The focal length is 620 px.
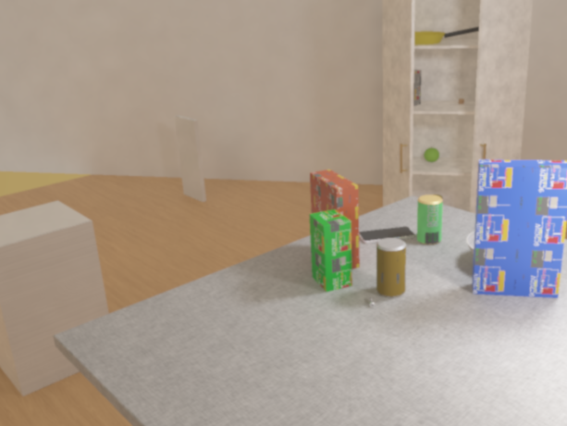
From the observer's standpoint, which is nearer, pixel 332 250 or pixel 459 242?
pixel 332 250

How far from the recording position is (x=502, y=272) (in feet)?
4.45

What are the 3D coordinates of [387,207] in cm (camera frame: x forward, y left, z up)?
(193.2, -32.4, 1.6)

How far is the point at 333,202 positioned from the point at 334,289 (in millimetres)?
207

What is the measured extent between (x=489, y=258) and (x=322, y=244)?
14.64 inches

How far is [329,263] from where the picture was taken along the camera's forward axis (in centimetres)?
142.3

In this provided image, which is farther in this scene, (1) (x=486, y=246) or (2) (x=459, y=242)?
(2) (x=459, y=242)

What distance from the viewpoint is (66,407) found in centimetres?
258.5

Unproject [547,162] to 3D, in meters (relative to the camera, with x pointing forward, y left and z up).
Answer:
(1.285, -0.555, 0.106)

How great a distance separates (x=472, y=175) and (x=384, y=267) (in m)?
1.62

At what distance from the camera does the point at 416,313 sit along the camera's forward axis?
1330mm

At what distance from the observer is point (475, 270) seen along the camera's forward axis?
136.9 cm

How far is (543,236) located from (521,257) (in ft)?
0.22

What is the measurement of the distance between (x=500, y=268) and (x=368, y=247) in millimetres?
399

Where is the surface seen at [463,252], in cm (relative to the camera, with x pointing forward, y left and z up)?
(159.8, -46.9, -10.2)

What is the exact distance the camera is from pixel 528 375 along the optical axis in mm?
1103

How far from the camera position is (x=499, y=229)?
132.2 cm

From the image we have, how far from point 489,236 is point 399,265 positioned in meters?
0.21

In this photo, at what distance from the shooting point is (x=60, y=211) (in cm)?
279.5

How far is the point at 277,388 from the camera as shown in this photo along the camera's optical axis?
1.12m
